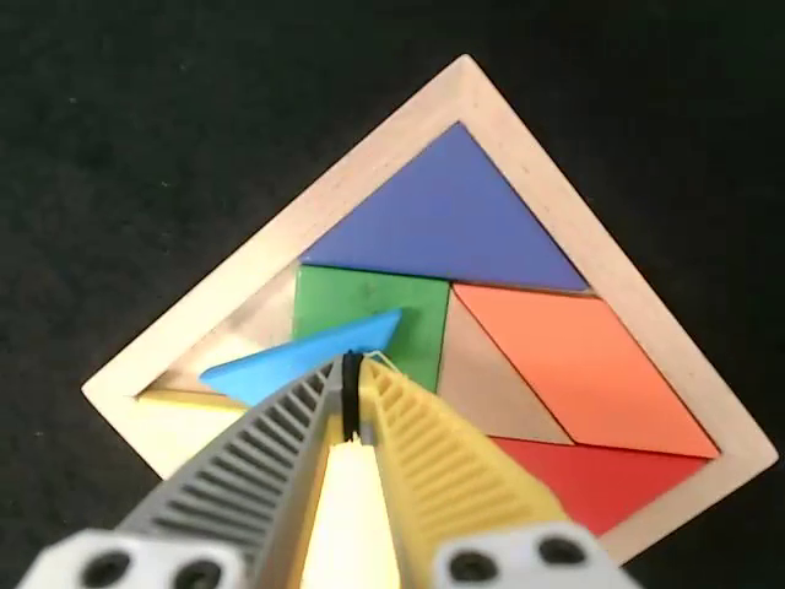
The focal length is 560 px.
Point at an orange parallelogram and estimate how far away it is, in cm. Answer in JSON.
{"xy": [577, 362], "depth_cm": 12.5}
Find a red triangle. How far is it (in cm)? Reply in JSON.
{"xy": [589, 482], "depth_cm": 13.1}
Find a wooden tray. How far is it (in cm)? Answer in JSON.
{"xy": [540, 185], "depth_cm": 11.7}
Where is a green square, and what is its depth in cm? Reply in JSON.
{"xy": [369, 308], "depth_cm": 12.5}
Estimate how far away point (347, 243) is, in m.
0.122
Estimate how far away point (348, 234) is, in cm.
12.1
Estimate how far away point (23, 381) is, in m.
0.133
